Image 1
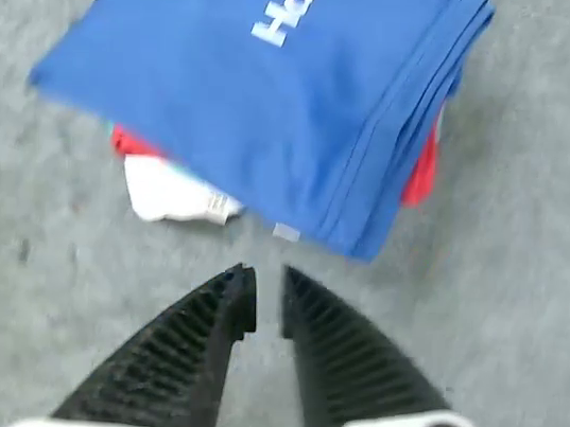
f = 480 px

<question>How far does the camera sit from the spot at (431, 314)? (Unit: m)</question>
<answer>0.305 metres.</answer>
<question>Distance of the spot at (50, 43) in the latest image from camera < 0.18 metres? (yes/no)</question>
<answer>No.</answer>
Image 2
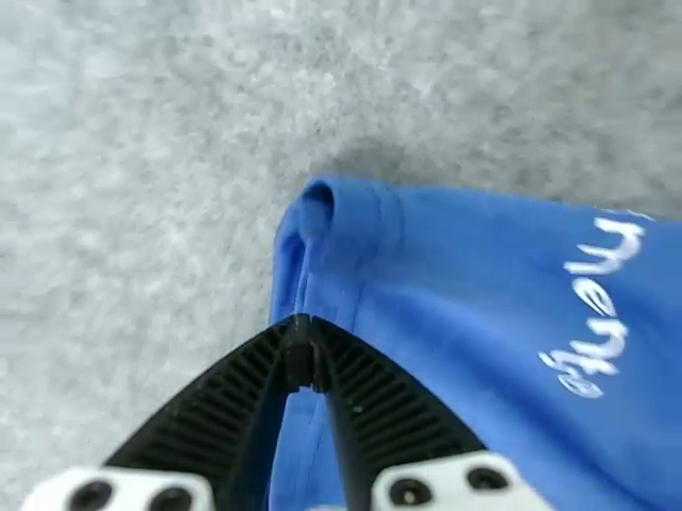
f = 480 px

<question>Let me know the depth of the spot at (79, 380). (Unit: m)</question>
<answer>0.168 metres.</answer>
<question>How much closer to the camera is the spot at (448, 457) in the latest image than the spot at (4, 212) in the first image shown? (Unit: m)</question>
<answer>0.212 metres.</answer>
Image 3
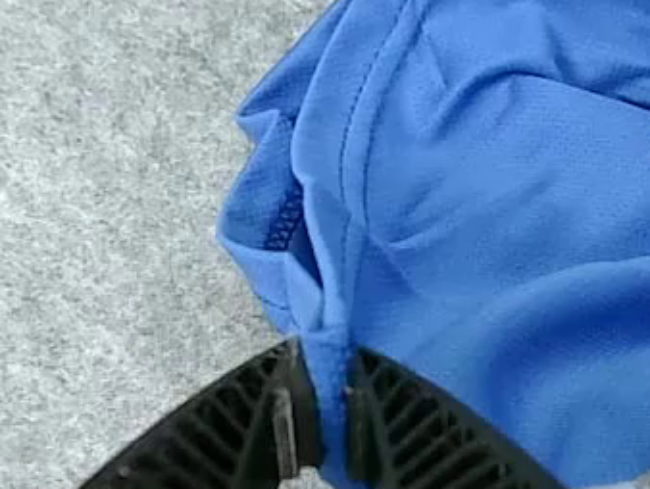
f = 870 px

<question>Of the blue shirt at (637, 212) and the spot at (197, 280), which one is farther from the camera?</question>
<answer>The spot at (197, 280).</answer>
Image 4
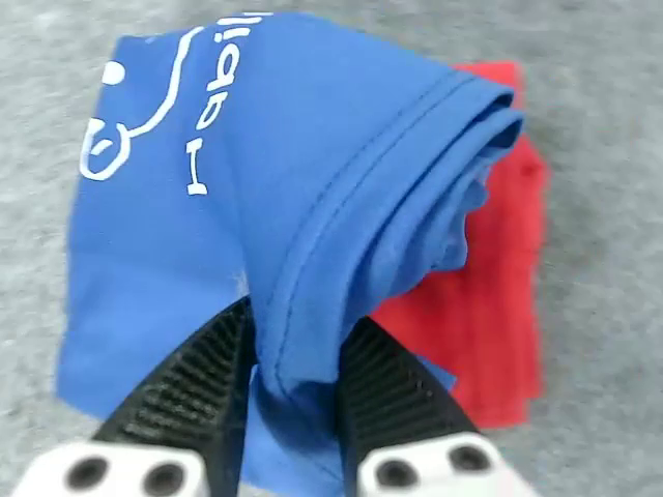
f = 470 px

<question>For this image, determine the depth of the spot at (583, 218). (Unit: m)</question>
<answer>0.240 metres.</answer>
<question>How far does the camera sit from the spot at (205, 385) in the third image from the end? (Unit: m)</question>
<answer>0.101 metres.</answer>
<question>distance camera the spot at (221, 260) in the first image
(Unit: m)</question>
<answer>0.299 metres.</answer>
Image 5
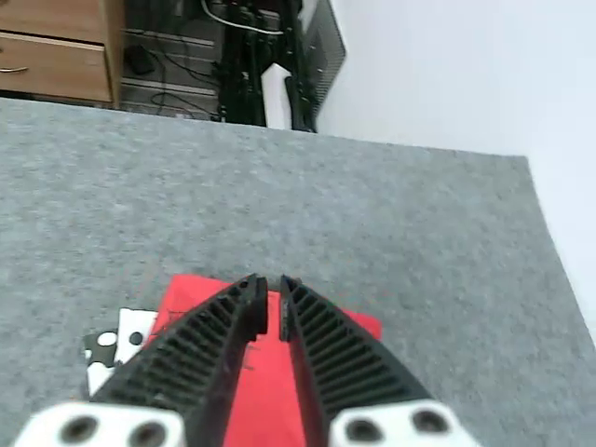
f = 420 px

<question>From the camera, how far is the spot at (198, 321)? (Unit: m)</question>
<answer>0.107 metres.</answer>
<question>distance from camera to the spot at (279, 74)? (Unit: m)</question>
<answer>1.052 metres.</answer>
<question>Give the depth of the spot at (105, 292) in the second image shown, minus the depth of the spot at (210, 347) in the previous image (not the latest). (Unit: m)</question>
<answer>0.040 metres.</answer>
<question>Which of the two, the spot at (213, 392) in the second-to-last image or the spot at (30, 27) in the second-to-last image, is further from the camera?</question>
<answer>The spot at (30, 27) in the second-to-last image.</answer>
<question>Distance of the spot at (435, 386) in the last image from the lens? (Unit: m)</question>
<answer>0.333 metres.</answer>
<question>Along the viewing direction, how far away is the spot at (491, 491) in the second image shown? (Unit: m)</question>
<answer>0.074 metres.</answer>
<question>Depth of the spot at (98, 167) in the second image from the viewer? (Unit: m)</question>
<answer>0.127 metres.</answer>
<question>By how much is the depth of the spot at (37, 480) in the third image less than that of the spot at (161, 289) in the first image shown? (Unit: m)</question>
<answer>0.062 metres.</answer>
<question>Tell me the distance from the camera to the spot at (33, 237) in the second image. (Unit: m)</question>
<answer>0.137 metres.</answer>
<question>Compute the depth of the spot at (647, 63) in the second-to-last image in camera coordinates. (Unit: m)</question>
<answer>0.230 metres.</answer>
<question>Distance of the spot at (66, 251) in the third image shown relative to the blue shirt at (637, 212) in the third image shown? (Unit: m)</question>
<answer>0.136 metres.</answer>
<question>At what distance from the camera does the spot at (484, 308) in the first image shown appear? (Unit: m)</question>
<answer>0.306 metres.</answer>
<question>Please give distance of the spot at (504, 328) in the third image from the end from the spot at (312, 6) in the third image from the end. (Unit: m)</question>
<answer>0.086 metres.</answer>
